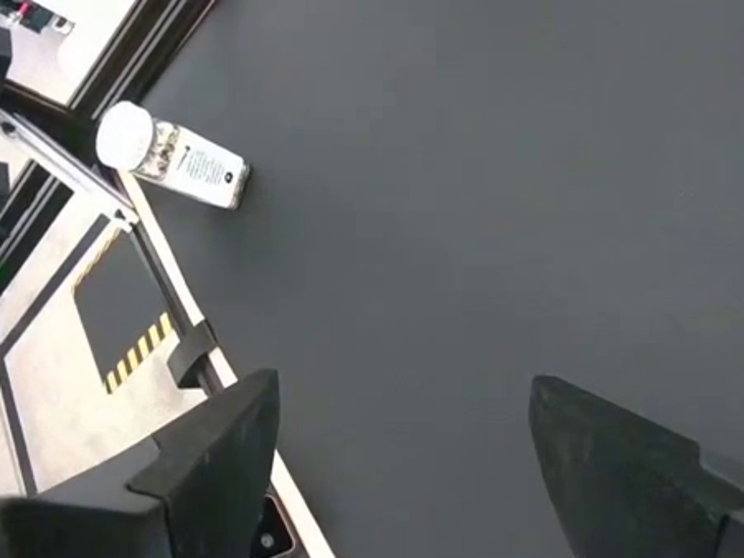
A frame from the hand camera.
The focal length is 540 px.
Input: Teleop question: on the wrist feed, do I drive up or down to aim at the white-lidded jar?
Output: up
Input: How far left/right must the TCP travel to sit in line with the white-lidded jar? (Unit: cm) Count right as positive.
Output: -15
Input: how far in front of the tool tip is the white-lidded jar, along the approach
(Unit: cm)
Output: 28
